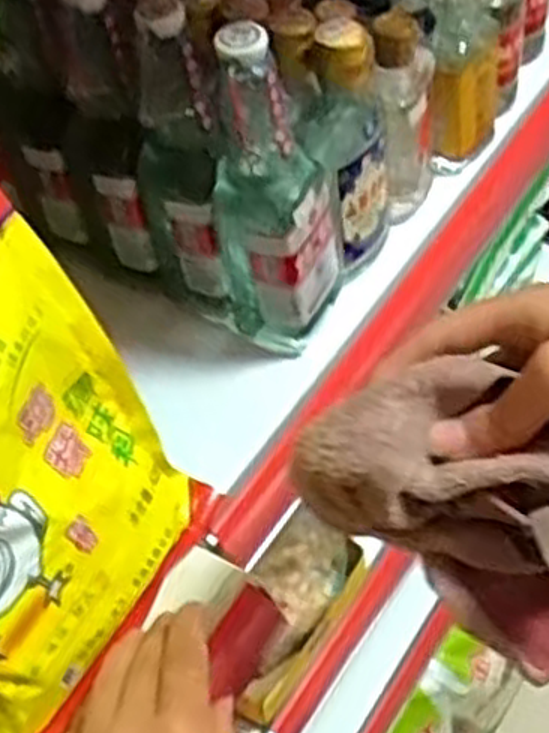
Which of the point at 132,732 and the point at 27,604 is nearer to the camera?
the point at 132,732

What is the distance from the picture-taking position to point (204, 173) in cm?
58.6

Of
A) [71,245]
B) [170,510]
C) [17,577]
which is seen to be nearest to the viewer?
[17,577]

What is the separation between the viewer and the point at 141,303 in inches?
26.66

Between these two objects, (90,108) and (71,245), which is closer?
(90,108)

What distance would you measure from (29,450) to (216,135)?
21.7 centimetres

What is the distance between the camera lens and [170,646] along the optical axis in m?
0.459

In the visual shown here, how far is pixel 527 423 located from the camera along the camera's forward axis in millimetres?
390

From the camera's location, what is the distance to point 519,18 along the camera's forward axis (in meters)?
0.773

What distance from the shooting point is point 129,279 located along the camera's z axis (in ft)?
2.224

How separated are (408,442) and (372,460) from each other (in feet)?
0.053

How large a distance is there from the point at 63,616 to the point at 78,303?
0.479ft

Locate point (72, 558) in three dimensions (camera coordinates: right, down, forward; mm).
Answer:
(-92, 88, 466)

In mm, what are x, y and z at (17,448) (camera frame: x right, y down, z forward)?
(-111, 36, 447)

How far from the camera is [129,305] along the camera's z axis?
2.230 feet

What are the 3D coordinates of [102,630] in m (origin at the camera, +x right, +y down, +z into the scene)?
(-0.083, 0.127, 0.487)

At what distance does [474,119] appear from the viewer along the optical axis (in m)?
0.721

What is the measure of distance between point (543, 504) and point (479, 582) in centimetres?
5.3

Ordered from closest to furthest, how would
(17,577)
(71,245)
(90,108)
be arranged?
(17,577), (90,108), (71,245)

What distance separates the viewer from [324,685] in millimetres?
816

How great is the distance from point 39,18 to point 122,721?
40.0 centimetres

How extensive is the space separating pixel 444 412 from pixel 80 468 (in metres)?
0.176
